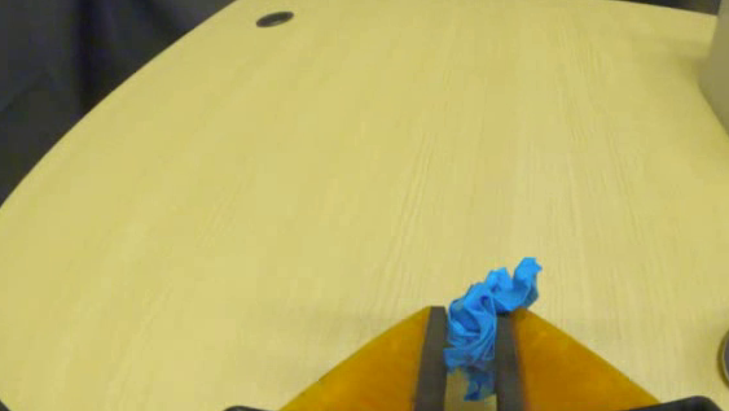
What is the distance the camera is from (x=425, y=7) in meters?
0.519

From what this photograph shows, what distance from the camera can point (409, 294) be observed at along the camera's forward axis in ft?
0.773

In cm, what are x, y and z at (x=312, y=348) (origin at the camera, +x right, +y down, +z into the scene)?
(-3.2, 9.1, 22.1)

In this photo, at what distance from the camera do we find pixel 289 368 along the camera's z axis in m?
0.214

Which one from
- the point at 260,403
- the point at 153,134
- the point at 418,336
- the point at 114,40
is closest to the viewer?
the point at 418,336

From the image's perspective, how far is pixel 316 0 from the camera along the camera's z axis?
588 millimetres

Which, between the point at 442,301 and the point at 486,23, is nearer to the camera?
the point at 442,301

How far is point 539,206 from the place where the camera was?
0.859ft

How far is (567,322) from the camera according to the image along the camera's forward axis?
0.667 ft

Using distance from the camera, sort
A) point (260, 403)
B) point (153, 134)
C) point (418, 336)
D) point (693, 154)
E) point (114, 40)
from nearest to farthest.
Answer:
point (418, 336), point (260, 403), point (693, 154), point (153, 134), point (114, 40)

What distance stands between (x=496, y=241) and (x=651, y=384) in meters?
0.139

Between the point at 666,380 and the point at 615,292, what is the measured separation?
71 millimetres

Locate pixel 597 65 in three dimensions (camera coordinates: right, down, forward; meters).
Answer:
(0.248, -0.166, 0.368)

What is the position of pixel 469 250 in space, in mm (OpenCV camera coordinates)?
(63, 33, 249)

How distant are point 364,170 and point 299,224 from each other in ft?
0.227

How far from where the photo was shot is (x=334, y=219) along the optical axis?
0.283 metres

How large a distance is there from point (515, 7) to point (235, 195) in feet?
1.570

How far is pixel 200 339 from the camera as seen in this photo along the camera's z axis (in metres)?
0.232

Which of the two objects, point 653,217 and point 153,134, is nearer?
point 653,217

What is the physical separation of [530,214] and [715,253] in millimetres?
137

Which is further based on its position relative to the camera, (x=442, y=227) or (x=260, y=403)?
(x=442, y=227)

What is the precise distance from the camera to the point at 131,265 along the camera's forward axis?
0.276m

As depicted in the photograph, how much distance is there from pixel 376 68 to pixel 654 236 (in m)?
0.324
